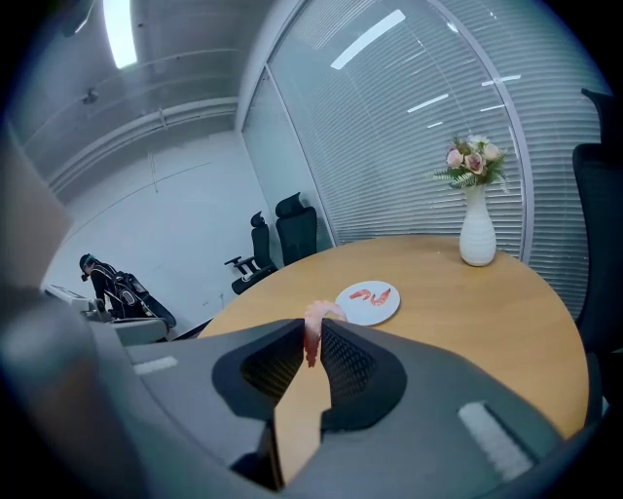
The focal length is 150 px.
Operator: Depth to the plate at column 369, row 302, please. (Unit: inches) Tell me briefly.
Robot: The camera is 12.1 inches from the plate at column 369, row 302.
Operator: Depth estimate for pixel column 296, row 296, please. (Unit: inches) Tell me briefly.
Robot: Maybe 17.6 inches.
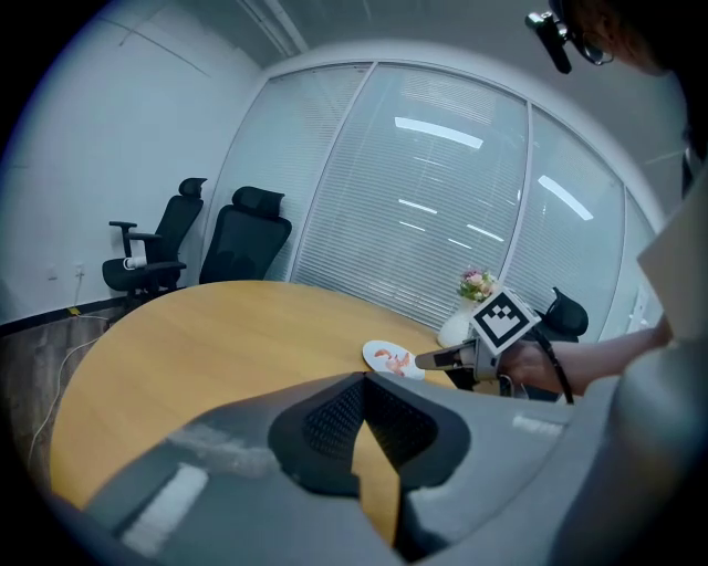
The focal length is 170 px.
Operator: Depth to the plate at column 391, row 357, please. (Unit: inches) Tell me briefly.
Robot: The camera is 14.5 inches from the plate at column 391, row 357.
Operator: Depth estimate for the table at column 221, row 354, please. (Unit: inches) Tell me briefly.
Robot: Maybe 8.2 inches.
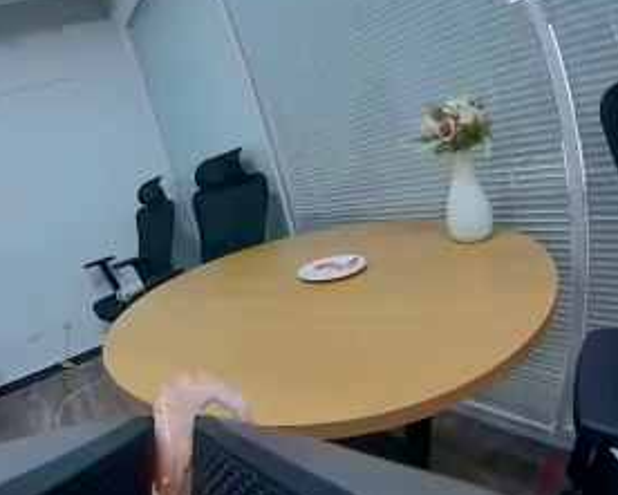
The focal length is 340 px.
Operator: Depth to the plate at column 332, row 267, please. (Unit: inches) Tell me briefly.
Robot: The camera is 30.8 inches from the plate at column 332, row 267.
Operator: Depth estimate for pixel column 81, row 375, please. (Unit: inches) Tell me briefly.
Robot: Maybe 69.9 inches.
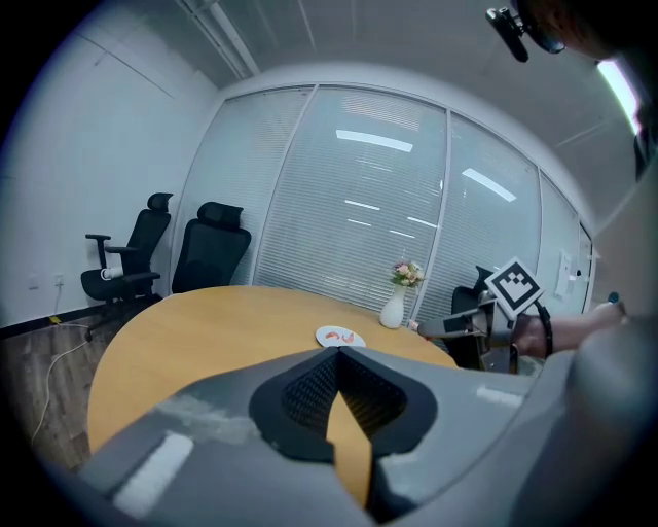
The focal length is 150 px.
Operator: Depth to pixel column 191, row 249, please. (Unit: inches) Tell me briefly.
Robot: The camera is 32.1 inches from pixel column 191, row 249.
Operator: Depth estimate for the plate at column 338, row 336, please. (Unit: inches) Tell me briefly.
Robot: Maybe 17.8 inches.
